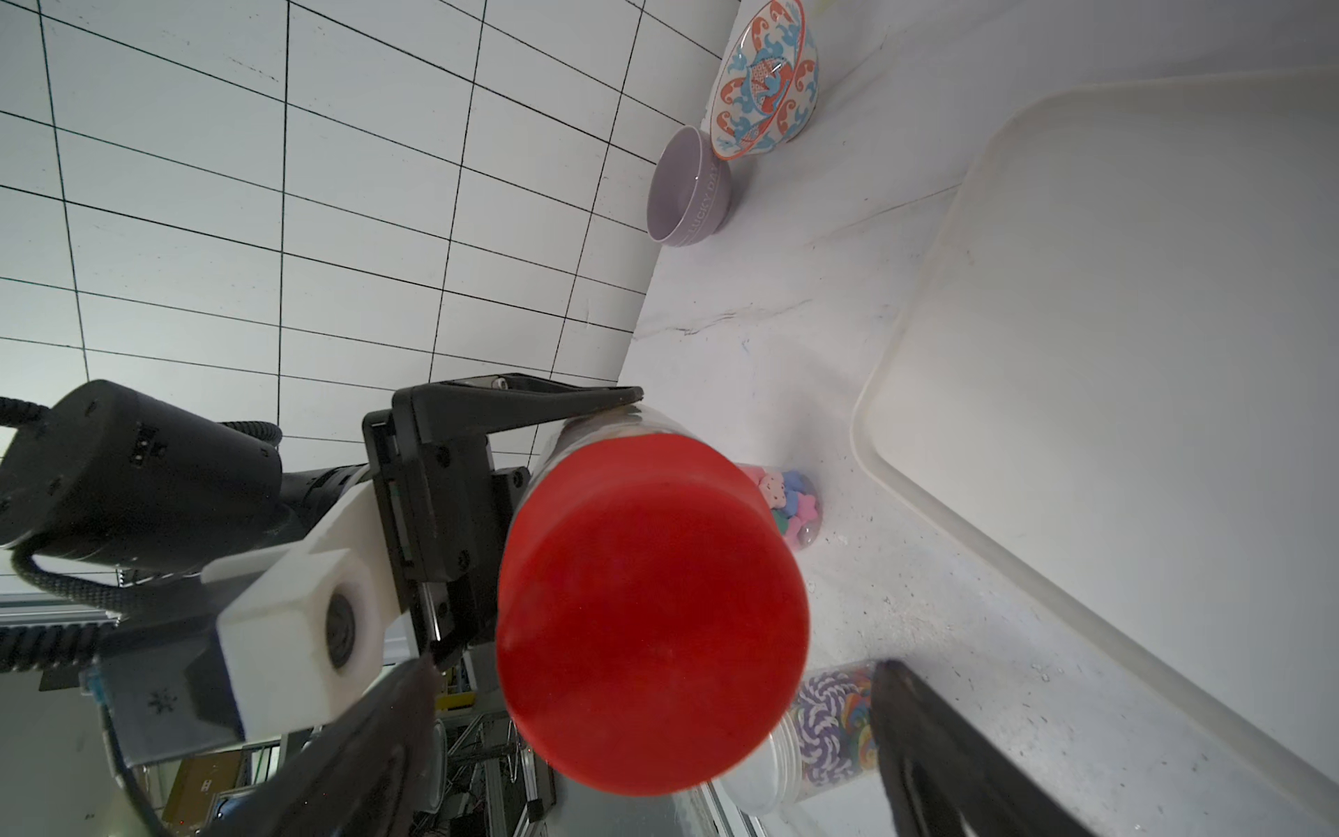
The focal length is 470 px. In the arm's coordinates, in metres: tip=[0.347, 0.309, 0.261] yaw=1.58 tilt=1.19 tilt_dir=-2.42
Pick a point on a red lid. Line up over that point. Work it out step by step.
Red lid: pixel (653, 608)
Going straight down, the gripper lands at: (653, 685)
Error right in the image ~ 0.014 m
Error up in the image ~ 0.015 m
Image right, in the arm's axes = (cos(yaw), sin(yaw)) = (cos(1.58), sin(1.58)) = (-0.009, 1.000)
Image up, in the arm's axes = (-sin(yaw), cos(yaw)) = (-1.000, -0.009)
Move = error right * image right + error up * image up = 0.014 * (-0.009, 1.000) + 0.015 * (-1.000, -0.009) = (-0.015, 0.014) m
New position = tip + move = (0.347, 0.309) + (-0.015, 0.014) = (0.332, 0.323) m
Length of the move = sqrt((-0.015)**2 + 0.014**2) = 0.021 m
Lined up before moving (within 0.02 m)? 0.021 >= 0.02, so no
